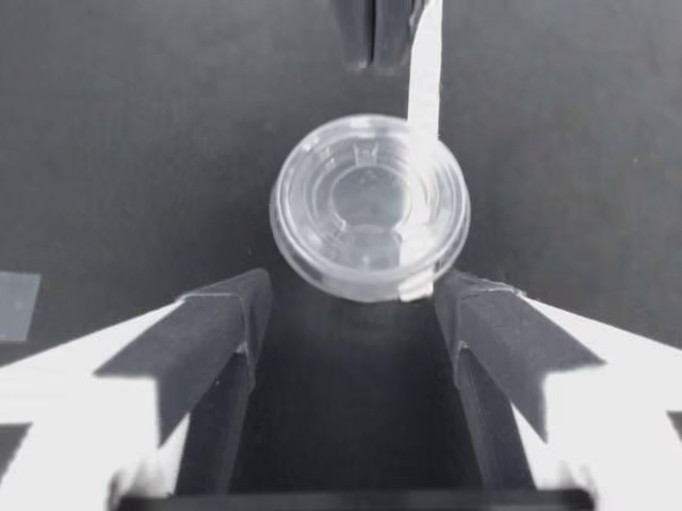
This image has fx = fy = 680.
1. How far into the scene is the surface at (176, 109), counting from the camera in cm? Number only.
20
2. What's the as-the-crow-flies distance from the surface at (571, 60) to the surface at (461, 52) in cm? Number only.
3
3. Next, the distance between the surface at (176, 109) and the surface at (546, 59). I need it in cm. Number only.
11
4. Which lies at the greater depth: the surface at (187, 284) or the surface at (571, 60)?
surface at (571, 60)
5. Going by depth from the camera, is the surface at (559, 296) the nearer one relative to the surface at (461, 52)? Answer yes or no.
yes
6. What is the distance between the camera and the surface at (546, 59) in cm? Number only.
21
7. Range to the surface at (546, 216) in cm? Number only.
19
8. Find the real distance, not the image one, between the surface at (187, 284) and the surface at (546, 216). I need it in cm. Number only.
10
